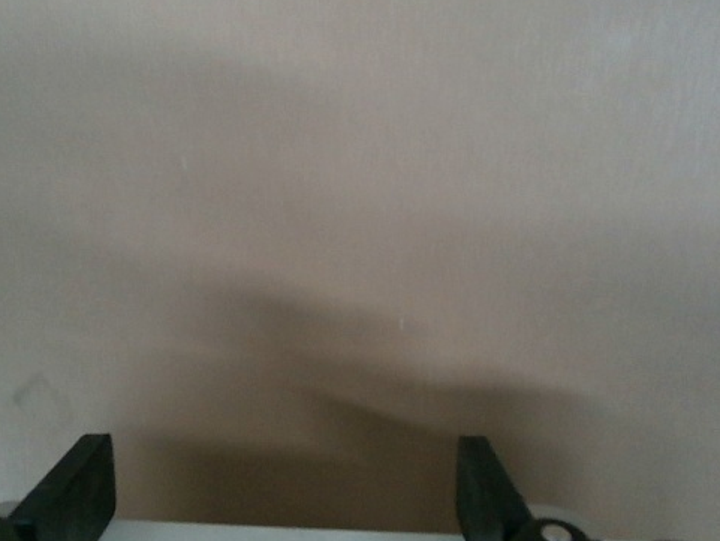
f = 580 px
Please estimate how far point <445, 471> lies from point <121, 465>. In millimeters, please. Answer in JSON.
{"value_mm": 135}

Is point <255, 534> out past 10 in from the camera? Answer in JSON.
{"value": false}

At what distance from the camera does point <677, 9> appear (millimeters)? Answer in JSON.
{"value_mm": 178}

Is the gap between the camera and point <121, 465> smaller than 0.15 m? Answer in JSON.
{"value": false}

